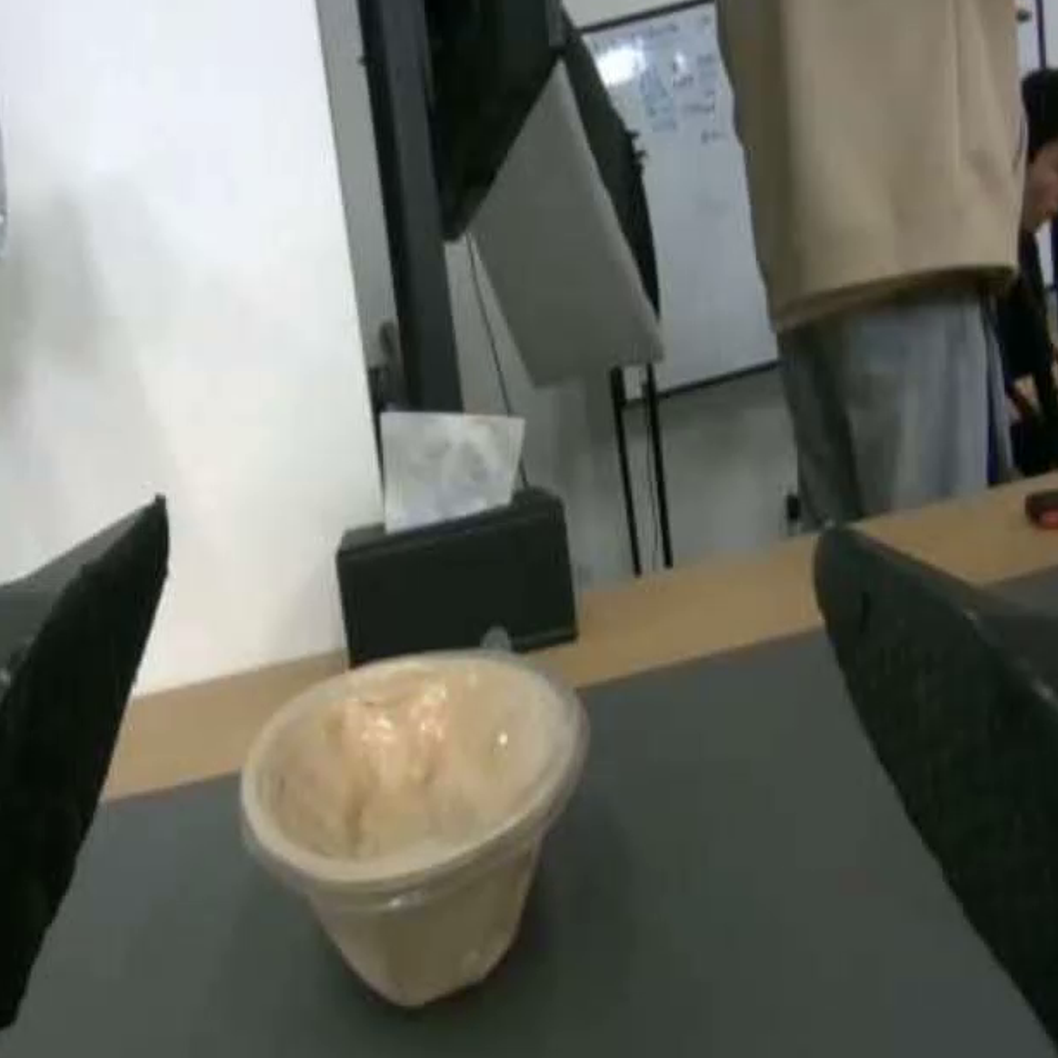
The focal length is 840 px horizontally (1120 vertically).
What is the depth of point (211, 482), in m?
0.865
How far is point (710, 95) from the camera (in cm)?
284.6
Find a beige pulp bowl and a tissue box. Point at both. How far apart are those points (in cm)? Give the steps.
Beige pulp bowl: at (404, 789), depth ≈ 43.5 cm
Tissue box: at (434, 587), depth ≈ 71.3 cm
Gap across the image ≈ 7.2 cm
Depth gap = 71.3 − 43.5 = 27.8 cm
Total distance = √(gap across the image² + depth gap²) = √(7.2² + 27.8²) = 28.7 cm
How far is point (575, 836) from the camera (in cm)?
42.4
